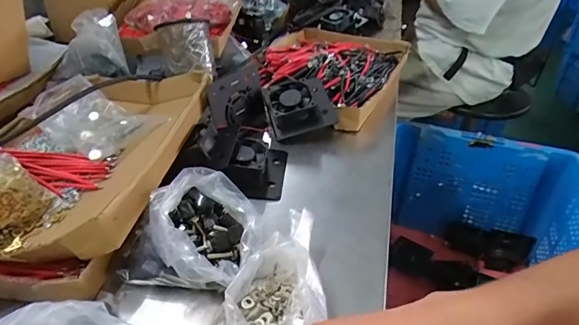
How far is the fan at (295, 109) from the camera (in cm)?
59.1
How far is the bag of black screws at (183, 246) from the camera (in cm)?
38.3
